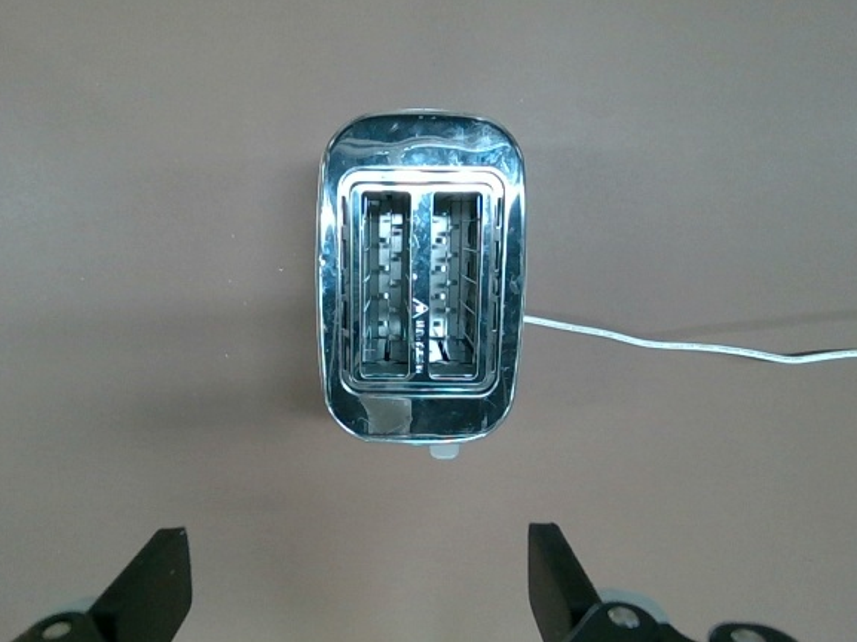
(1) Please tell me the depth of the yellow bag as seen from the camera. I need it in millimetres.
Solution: No yellow bag in view.
(2) For alignment with the toaster at (424, 271), what lateral step should the arm take? I need it in millimetres.
Solution: 33 millimetres right.
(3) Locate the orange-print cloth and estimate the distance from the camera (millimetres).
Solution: No orange-print cloth in view.
